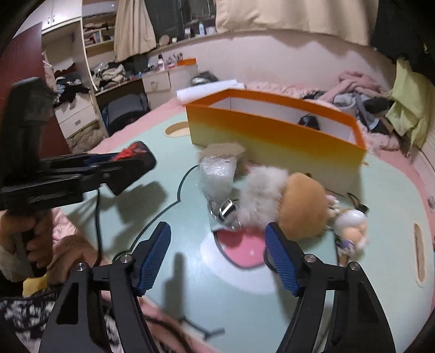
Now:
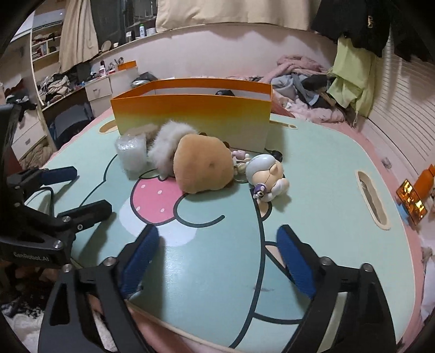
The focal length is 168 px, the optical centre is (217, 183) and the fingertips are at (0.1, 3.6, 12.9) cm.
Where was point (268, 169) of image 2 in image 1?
[357, 226]
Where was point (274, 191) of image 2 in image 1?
[358, 248]
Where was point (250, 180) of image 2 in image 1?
[338, 231]
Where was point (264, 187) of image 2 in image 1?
[351, 245]
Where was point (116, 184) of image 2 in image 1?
[194, 209]
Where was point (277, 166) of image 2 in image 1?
[366, 225]
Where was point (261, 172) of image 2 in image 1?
[351, 228]
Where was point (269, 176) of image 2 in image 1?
[357, 234]
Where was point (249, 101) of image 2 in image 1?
[345, 143]
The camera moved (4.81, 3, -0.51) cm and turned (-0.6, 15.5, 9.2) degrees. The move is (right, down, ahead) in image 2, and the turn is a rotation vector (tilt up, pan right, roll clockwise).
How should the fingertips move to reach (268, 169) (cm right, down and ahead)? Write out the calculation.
Same point in image 1: (357, 226)
Lens distortion: too large to triangulate
Depth by eye ~ 12.9 cm
Right of the camera = (x - centre x) * depth / focal length = (268 - 217) * 12.9 / 168 = 3.9 cm
Down from the camera = (y - centre y) * depth / focal length = (169 - 183) * 12.9 / 168 = -1.1 cm
Offset = (right, down, depth) - fingertips = (3.9, -1.1, 12.9) - (0.1, 3.6, 12.9) = (3.8, -4.7, 0.0) cm
Would the fingertips close on that exact spot? no
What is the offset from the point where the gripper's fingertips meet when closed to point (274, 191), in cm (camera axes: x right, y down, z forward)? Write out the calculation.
Same point in image 1: (358, 248)
Lens distortion: too large to triangulate
Depth by eye ~ 12.7 cm
Right of the camera ~ 4.5 cm
Down from the camera ~ 0.6 cm
Offset = (right, down, depth) - fingertips = (4.5, 0.6, 12.7) - (0.1, 3.6, 12.9) = (4.4, -3.0, -0.2) cm
Would the fingertips close on that exact spot? no
